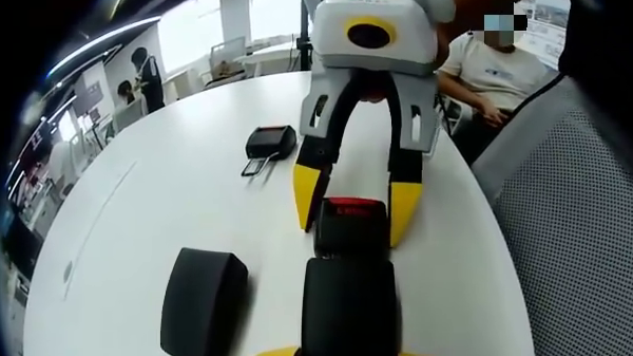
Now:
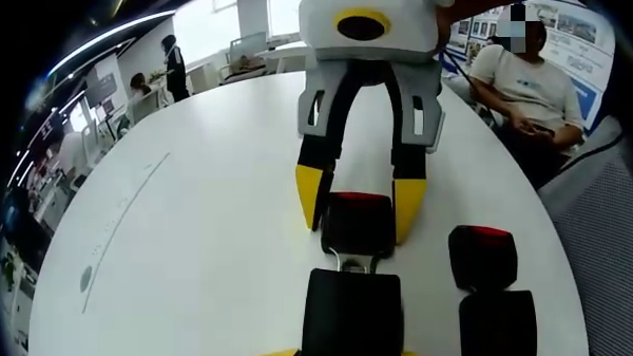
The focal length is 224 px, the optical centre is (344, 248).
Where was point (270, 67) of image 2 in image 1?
[249, 71]
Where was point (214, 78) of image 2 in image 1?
[196, 84]
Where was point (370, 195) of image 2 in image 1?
moved
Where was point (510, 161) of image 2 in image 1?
[442, 138]
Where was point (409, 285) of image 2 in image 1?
[271, 260]
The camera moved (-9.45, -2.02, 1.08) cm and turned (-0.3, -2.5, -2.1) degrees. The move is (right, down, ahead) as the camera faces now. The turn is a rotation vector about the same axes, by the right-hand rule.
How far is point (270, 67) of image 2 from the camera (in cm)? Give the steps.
Match in image 1: (249, 71)
Lens distortion: too large to triangulate
Depth by eye ≈ 172.0 cm
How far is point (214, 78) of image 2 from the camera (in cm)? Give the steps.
Match in image 1: (196, 84)
Lens distortion: too large to triangulate
Depth by eye ≈ 279.4 cm
